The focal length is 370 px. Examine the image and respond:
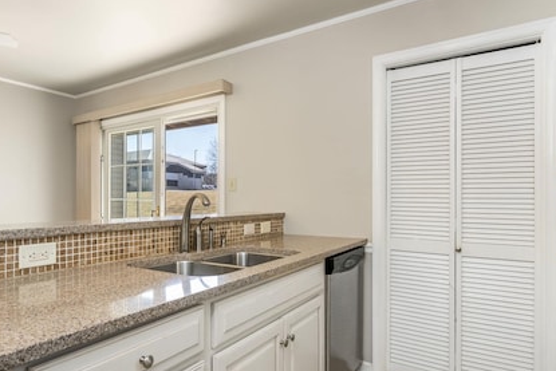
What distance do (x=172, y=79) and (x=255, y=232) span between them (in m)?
1.87

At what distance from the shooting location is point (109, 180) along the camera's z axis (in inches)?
163

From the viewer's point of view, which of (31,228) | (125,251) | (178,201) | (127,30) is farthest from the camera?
(178,201)

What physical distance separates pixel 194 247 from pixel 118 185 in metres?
2.56

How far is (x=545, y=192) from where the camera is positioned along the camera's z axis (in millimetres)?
2088

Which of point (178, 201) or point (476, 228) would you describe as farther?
point (178, 201)

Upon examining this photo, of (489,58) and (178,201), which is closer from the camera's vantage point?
(489,58)

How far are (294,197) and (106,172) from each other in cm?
250

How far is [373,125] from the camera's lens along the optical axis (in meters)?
2.52

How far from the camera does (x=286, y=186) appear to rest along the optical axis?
2.88 m

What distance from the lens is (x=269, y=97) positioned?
117 inches

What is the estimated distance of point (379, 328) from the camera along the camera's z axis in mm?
2450

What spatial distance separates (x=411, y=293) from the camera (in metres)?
2.44

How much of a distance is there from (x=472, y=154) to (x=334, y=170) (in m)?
0.83

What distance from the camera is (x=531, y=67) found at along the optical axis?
217cm

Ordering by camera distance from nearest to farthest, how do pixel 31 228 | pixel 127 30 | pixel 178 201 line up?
pixel 31 228, pixel 127 30, pixel 178 201

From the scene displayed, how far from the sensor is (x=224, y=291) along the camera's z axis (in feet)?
4.01

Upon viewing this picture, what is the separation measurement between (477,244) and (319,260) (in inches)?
40.4

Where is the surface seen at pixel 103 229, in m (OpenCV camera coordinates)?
(-0.74, 0.19, 1.50)

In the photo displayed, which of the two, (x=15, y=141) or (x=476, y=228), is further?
(x=15, y=141)

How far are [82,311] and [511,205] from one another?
7.32 ft

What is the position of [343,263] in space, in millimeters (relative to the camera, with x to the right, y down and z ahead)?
(366, 448, 2154)

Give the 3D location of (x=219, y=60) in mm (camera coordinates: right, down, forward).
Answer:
(-526, -1080, 3222)
